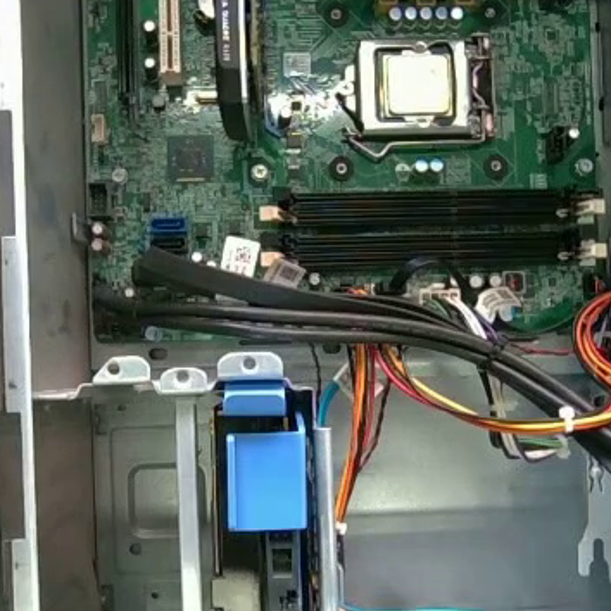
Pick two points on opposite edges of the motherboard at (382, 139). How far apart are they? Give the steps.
Actual size: about 24.4 cm
Opposite edges: (87, 139), (594, 139)
Size in the image = 594 - 87 = 507 px
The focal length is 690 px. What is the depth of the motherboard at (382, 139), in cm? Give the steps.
Distance = focal length * actual size / size in the image = 690 * 24.4 / 507 = 33.2 cm
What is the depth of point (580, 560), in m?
0.286
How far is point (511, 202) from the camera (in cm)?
32.3
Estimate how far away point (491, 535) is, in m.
0.342
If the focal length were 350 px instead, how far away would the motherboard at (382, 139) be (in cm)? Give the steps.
Distance = focal length * actual size / size in the image = 350 * 24.4 / 507 = 16.8 cm
